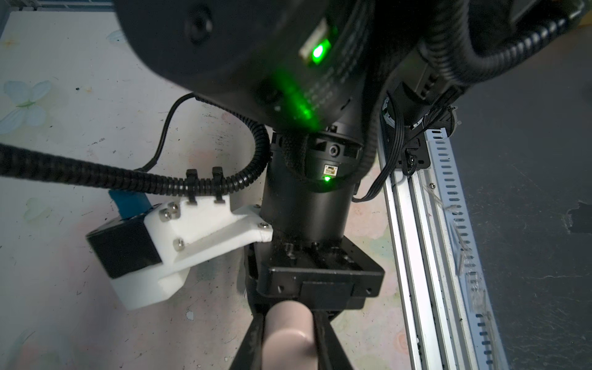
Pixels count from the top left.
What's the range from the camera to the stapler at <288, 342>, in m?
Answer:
about 0.081m
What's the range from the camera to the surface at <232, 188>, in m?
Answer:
about 0.130m
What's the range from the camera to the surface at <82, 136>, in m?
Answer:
about 0.353m
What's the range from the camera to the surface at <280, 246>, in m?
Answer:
about 0.119m
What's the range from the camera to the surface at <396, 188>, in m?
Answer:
about 0.351m
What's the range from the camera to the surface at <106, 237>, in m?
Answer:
about 0.111m
